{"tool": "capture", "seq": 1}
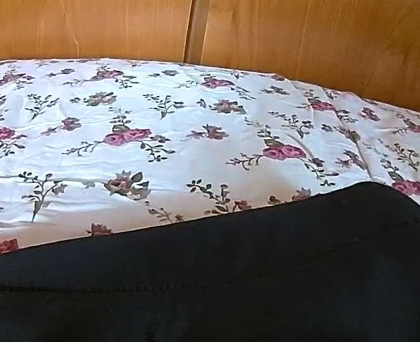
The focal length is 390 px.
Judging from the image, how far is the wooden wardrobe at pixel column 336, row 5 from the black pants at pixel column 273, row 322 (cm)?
Taking depth into account, the wooden wardrobe at pixel column 336, row 5 and the black pants at pixel column 273, row 322 are 37.5 cm apart.
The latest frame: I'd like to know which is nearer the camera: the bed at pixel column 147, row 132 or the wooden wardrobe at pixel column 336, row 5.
Between the wooden wardrobe at pixel column 336, row 5 and the bed at pixel column 147, row 132, the nearer to the camera turns out to be the bed.
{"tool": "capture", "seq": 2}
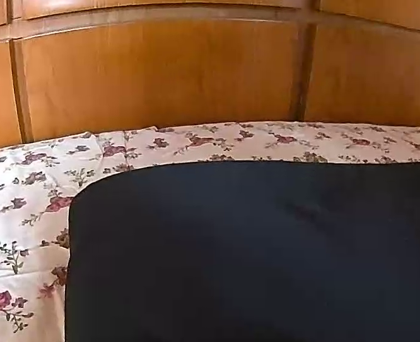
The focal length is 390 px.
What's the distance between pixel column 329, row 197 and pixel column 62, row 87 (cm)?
Going straight from pixel column 329, row 197 to pixel column 62, row 87 covers 41.5 cm.
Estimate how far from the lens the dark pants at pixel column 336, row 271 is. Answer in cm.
The estimated depth of the dark pants at pixel column 336, row 271 from the camera is 14.8 cm.
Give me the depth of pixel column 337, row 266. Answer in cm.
The camera is separated from pixel column 337, row 266 by 15.0 cm.
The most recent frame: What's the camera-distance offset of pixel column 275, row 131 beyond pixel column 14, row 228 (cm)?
From the viewpoint, pixel column 275, row 131 is farther than pixel column 14, row 228 by approximately 17.8 cm.
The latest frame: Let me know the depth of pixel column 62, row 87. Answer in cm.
Pixel column 62, row 87 is at a depth of 48.6 cm.
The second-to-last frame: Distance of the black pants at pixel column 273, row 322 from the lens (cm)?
The camera sees the black pants at pixel column 273, row 322 at a depth of 12.1 cm.
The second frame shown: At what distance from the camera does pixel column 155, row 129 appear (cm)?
The range from the camera to pixel column 155, row 129 is 48.8 cm.
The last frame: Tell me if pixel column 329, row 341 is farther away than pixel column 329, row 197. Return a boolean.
False
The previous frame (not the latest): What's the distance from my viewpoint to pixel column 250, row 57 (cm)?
The depth at pixel column 250, row 57 is 43.1 cm.
